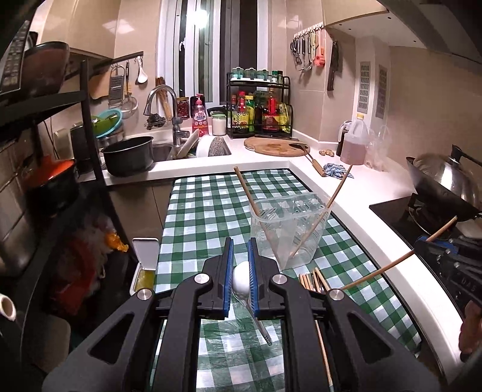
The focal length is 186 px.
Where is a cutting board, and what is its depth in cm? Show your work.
Location: (276, 146)
Edge pixels: (243, 144), (303, 149)
Span in pixels = √((303 - 243)² + (149 - 144)²) = 60 px
True span ≈ 29.6 cm
Depth = focal length × true span / span in pixels = 186 × 29.6 / 60 = 91.8 cm
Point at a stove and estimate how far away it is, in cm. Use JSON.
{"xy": [393, 212], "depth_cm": 42.5}
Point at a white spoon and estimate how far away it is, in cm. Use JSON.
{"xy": [241, 278], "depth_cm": 10.7}
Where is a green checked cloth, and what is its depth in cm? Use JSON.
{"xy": [205, 217], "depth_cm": 51.5}
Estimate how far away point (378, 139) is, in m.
0.66
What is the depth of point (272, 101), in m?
1.01
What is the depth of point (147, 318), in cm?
5.3
